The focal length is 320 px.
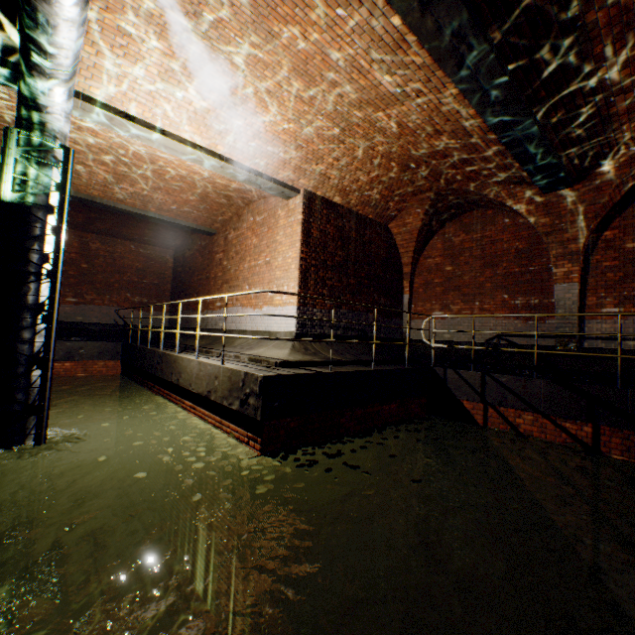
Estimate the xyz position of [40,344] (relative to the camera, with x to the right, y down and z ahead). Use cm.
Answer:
(-418, 41, 479)

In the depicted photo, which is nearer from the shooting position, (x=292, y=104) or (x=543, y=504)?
(x=292, y=104)

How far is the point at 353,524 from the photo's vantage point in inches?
242

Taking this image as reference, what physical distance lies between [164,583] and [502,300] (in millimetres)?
10582

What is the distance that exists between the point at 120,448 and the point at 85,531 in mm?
3215

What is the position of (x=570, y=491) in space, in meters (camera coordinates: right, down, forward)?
(4.73, 3.26, 5.94)

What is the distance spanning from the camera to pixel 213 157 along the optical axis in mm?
6758

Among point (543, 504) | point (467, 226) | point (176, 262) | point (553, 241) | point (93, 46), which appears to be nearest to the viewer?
point (93, 46)

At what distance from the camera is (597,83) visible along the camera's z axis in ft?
15.6

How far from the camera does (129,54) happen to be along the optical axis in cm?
474

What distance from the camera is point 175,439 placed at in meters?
7.47

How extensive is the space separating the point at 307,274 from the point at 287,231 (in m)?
1.35

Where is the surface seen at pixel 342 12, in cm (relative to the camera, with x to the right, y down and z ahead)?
(31, -372, 387)

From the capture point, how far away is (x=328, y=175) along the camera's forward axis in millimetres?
7883

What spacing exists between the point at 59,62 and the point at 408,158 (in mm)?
6270

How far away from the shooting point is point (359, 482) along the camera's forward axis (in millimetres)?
6270

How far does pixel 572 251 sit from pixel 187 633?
1121 centimetres

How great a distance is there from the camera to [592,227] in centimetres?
765

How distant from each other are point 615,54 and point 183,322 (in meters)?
14.4

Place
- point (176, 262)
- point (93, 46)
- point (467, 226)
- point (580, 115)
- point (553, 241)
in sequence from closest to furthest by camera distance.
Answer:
point (93, 46)
point (580, 115)
point (553, 241)
point (467, 226)
point (176, 262)

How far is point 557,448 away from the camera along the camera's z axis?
6133 millimetres

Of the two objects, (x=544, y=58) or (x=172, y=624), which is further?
(x=172, y=624)

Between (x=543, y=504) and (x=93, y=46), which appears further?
(x=543, y=504)
